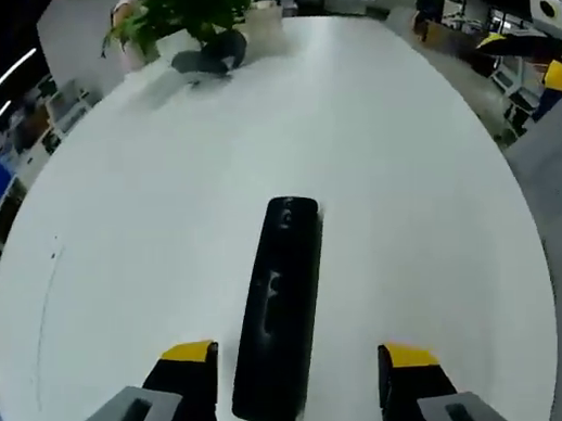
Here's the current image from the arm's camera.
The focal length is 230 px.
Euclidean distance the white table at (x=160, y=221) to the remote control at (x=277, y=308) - 15 cm
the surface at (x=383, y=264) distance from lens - 15 cm
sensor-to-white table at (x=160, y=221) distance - 20 cm
